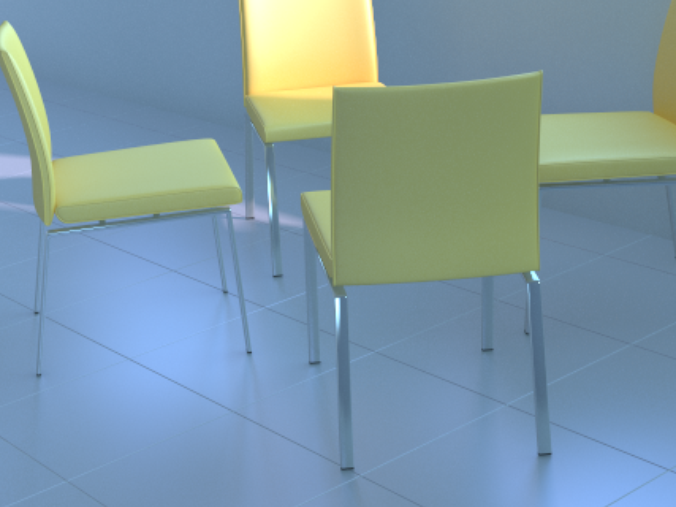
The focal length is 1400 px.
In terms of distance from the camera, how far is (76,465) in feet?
8.47

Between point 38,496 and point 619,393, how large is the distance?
3.70ft

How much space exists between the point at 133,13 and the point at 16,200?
1.18m

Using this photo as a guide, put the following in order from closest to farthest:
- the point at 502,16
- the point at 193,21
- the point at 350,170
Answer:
the point at 350,170, the point at 502,16, the point at 193,21

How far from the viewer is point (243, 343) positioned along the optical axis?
10.1ft

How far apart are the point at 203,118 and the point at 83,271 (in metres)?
1.46

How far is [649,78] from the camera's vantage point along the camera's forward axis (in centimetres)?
350

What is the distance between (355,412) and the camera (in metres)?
2.76

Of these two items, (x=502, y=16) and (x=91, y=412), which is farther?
(x=502, y=16)

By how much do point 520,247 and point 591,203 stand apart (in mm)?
1303

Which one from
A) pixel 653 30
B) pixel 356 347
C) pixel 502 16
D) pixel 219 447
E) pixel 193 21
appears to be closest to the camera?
pixel 219 447

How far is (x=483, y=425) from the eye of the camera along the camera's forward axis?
8.85ft

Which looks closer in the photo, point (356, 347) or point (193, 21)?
point (356, 347)

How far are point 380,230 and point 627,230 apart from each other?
54.9 inches

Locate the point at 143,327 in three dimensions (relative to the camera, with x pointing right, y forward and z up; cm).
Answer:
(-44, 317, -17)

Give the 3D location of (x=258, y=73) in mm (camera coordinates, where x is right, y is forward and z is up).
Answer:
(-205, 3653, 469)

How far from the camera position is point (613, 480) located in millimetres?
2503

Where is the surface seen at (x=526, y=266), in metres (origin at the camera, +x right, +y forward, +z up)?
(0.32, 2.50, -0.02)

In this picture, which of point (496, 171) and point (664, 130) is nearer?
point (496, 171)

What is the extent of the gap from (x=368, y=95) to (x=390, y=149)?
111 mm

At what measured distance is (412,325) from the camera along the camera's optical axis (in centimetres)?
314

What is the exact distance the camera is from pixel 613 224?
12.2ft

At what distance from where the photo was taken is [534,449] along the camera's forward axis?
2610 millimetres
